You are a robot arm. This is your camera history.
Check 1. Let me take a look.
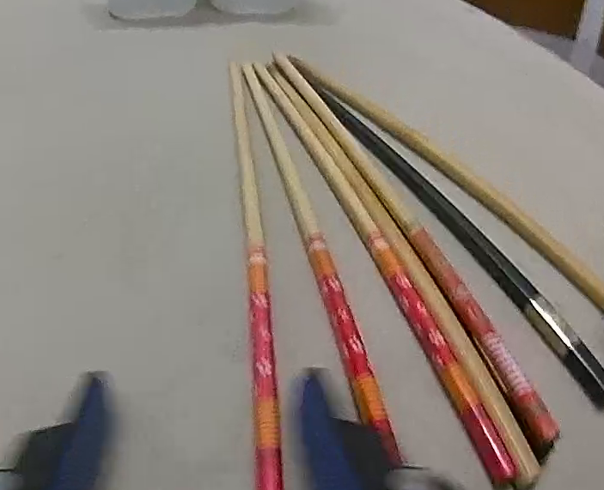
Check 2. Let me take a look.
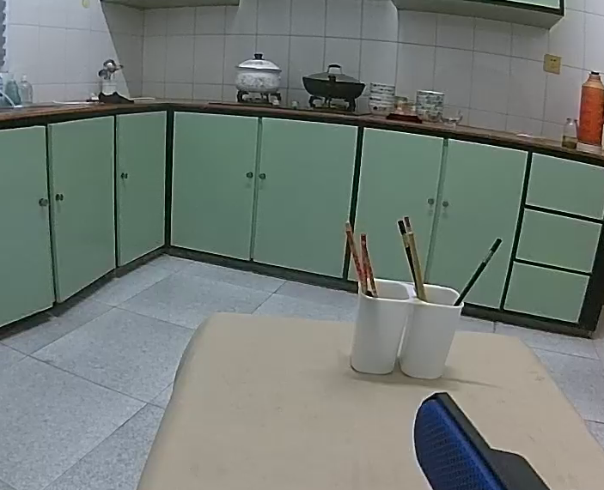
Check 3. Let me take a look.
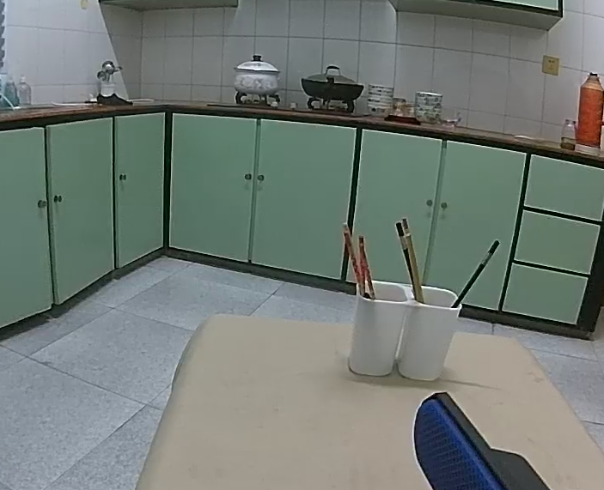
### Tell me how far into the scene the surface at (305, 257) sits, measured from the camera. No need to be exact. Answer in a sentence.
From where the picture was taken, the surface at (305, 257) is about 2447mm away.

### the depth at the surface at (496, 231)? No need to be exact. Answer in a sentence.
In camera coordinates, the surface at (496, 231) has a depth of 2141mm.

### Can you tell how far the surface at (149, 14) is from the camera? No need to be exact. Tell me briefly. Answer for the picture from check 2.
The surface at (149, 14) is at a depth of 2933mm.

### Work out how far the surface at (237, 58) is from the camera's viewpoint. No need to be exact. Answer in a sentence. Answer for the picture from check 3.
The range from the camera to the surface at (237, 58) is 2847mm.

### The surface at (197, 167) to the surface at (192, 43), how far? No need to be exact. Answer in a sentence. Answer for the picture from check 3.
Taking depth into account, the surface at (197, 167) and the surface at (192, 43) are 922mm apart.

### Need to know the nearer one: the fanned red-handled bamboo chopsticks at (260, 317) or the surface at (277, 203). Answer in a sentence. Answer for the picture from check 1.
Checking the fanned red-handled bamboo chopsticks at (260, 317) against the surface at (277, 203), the one with less depth is the fanned red-handled bamboo chopsticks at (260, 317).

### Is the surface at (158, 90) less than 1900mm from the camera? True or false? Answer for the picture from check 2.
false

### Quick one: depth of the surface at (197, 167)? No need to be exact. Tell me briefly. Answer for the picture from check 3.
The surface at (197, 167) sits 2494mm from the camera.

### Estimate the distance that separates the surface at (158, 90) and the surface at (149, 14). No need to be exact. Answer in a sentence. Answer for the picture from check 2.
The direct distance between the surface at (158, 90) and the surface at (149, 14) works out to 497mm.

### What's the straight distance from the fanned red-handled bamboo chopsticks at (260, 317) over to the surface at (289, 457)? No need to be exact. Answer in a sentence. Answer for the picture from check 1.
Taking depth into account, the fanned red-handled bamboo chopsticks at (260, 317) and the surface at (289, 457) are 43mm apart.

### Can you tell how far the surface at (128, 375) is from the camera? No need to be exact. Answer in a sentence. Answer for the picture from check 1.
The z-distance from the camera to the surface at (128, 375) is 130mm.

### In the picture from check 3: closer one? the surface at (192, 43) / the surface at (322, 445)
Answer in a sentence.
Weighing the surface at (192, 43) against the surface at (322, 445) for camera distance, the nearer is the surface at (322, 445).

